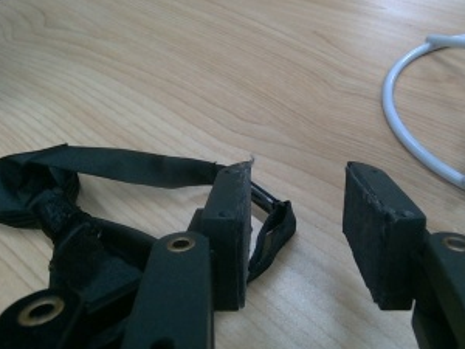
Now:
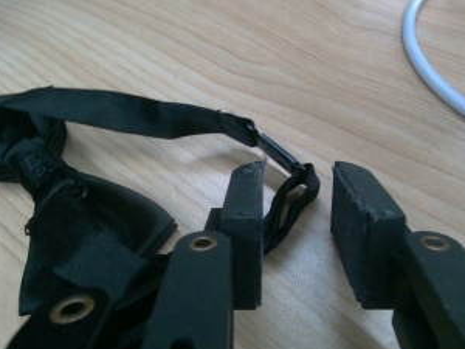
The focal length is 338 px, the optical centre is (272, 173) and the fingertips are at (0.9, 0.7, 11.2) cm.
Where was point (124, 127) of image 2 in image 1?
[133, 178]
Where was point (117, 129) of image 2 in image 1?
[126, 180]
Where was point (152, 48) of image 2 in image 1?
[164, 109]
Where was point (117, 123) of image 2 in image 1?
[126, 174]
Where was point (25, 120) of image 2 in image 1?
[46, 173]
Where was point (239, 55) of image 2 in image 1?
[240, 115]
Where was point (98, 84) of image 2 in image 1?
[115, 140]
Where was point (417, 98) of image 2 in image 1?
[394, 156]
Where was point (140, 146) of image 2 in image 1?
[150, 196]
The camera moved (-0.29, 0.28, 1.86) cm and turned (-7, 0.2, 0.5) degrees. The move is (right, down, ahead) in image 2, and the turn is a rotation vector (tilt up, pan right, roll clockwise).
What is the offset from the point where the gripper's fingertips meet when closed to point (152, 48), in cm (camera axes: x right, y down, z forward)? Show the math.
Same point in image 1: (164, 109)
Lens distortion: small
Without the rotation = (164, 109) rotated by (7, -0.2, -0.5) degrees = (159, 66)
Shift in y = 66 - 48 = 18 px
Pixels from centre = 66 - 173 = -107 px
Depth = (focal length * move down - pixels from centre * move ahead) / shift = (338 * 0.28 - (-107) * 1.86) / 18 = (94.64 - (-199.02)) / 18 = 293.66 / 18 = 16.3 cm
Right of the camera = (x - centre x) * depth / focal length = (152 - 272) * 16.3 / 338 = -5.8 cm
Down from the camera = (y - centre y) * depth / focal length = (48 - 173) * 16.3 / 338 = -6.0 cm
From the fingertips = (right, down, depth) - fingertips = (-5.8, -6.0, 16.3) - (0.9, 0.7, 11.2) = (-6.7, -6.7, 5.1) cm
Between the fingers? no
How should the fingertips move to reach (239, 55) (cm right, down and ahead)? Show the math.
Same point in image 1: (240, 115)
Lens distortion: small
Without the rotation = (240, 115) rotated by (7, -0.2, -0.5) degrees = (237, 72)
Shift in y = 72 - 55 = 17 px
Pixels from centre = 72 - 173 = -101 px
Depth = (focal length * move down - pixels from centre * move ahead) / shift = (338 * 0.28 - (-101) * 1.86) / 17 = (94.64 - (-187.86)) / 17 = 282.5 / 17 = 16.6 cm
Right of the camera = (x - centre x) * depth / focal length = (239 - 272) * 16.6 / 338 = -1.6 cm
Down from the camera = (y - centre y) * depth / focal length = (55 - 173) * 16.6 / 338 = -5.8 cm
From the fingertips = (right, down, depth) - fingertips = (-1.6, -5.8, 16.6) - (0.9, 0.7, 11.2) = (-2.5, -6.5, 5.4) cm
Between the fingers? no
